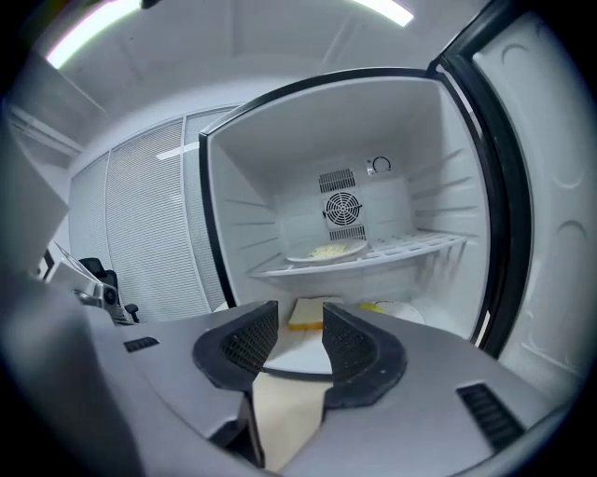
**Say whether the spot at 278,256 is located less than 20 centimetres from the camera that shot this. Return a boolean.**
false

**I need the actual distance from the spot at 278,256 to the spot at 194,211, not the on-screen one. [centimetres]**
113.1 centimetres

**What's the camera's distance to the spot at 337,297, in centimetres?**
35.2 centimetres

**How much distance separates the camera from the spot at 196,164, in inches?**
41.0 inches

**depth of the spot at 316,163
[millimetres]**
334 millimetres

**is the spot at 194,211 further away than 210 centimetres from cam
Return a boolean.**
false

